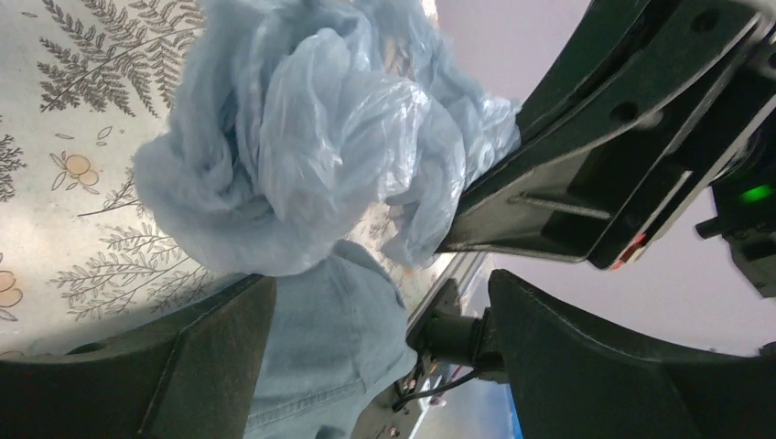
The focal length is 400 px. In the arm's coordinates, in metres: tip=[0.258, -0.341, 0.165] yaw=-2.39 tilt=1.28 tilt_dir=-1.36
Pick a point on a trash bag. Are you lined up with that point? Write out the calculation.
Trash bag: pixel (332, 119)
Spot straight below the gripper: (160, 266)
Gap right in the image ~ -0.050 m (measured parallel to the ground, though from here the point appears right of the landing spot)
Gap up in the image ~ 0.041 m
Image right, in the arm's axes = (cos(yaw), sin(yaw)) = (cos(-2.39), sin(-2.39)) = (-0.731, -0.683)
Image up, in the arm's axes = (-sin(yaw), cos(yaw)) = (0.683, -0.731)
Move = gap right * image right + gap up * image up = -0.050 * (-0.731, -0.683) + 0.041 * (0.683, -0.731) = (0.065, 0.004) m
Target = tip + move = (0.258, -0.341) + (0.065, 0.004) = (0.323, -0.337) m
Length of the move = sqrt(0.065**2 + 0.004**2) = 0.065 m
Lined up (within 0.02 m)? 0.065 >= 0.02, so no
